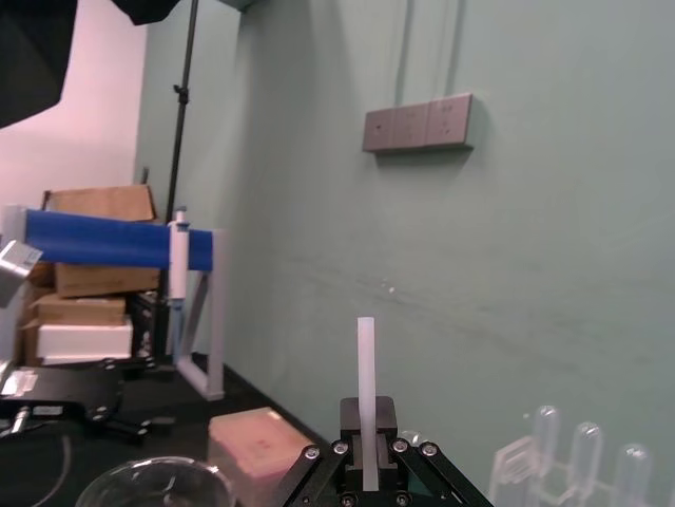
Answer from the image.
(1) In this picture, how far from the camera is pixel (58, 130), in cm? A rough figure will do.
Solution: 222 cm.
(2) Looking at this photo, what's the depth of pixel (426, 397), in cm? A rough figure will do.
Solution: 80 cm.
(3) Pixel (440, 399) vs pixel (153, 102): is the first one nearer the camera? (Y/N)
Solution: Y.
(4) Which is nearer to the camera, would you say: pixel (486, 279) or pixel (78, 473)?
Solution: Pixel (78, 473).
